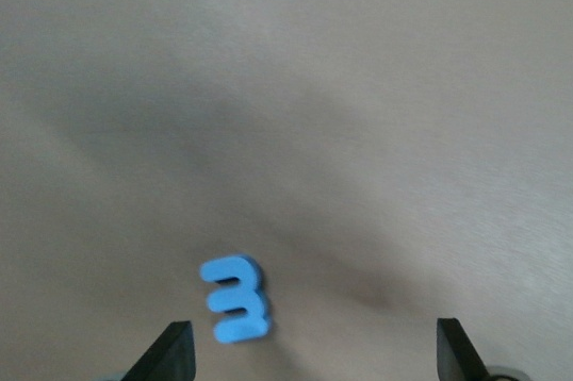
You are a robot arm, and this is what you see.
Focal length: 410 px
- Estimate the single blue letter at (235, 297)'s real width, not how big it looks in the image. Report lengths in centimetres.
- 2.5 centimetres
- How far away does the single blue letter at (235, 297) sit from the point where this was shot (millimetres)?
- 179 millimetres
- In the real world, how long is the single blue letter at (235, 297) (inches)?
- 1.4 inches
